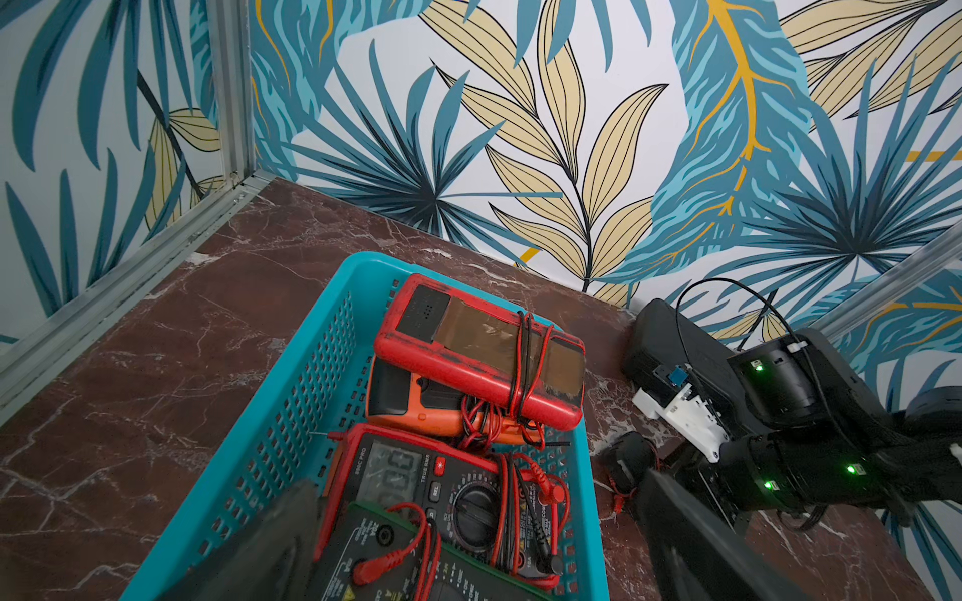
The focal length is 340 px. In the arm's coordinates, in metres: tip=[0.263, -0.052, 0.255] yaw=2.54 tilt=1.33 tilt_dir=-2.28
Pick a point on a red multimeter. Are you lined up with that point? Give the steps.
Red multimeter: at (449, 334)
Where the gripper would land if lowered vertically: (384, 577)
Gap right in the picture ≈ 0.024 m
Gap up in the picture ≈ 0.162 m
Picture right, in the arm's axes = (cos(yaw), sin(yaw)) = (cos(2.54), sin(2.54)) = (-0.824, 0.566)
Picture up, in the arm's axes = (-sin(yaw), cos(yaw)) = (-0.566, -0.824)
Move = gap right * picture right + gap up * picture up = 0.024 * (-0.824, 0.566) + 0.162 * (-0.566, -0.824) = (-0.111, -0.120) m
Goal = tip + move = (0.263, -0.052) + (-0.111, -0.120) = (0.152, -0.172) m
Distance to move = sqrt((-0.111)^2 + (-0.120)^2) = 0.163 m
Lined up (within 0.02 m)? 0.163 >= 0.02, so no
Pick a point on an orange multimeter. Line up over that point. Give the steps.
Orange multimeter: at (412, 403)
Where the gripper would land if lowered vertically: (384, 577)
Gap right in the picture ≈ 0.012 m
Gap up in the picture ≈ 0.124 m
Picture right, in the arm's axes = (cos(yaw), sin(yaw)) = (cos(2.54), sin(2.54)) = (-0.824, 0.566)
Picture up, in the arm's axes = (-sin(yaw), cos(yaw)) = (-0.566, -0.824)
Move = gap right * picture right + gap up * picture up = 0.012 * (-0.824, 0.566) + 0.124 * (-0.566, -0.824) = (-0.080, -0.095) m
Goal = tip + move = (0.263, -0.052) + (-0.080, -0.095) = (0.183, -0.147) m
Distance to move = sqrt((-0.080)^2 + (-0.095)^2) = 0.124 m
Lined up to begin with (within 0.02 m)? 0.124 >= 0.02, so no
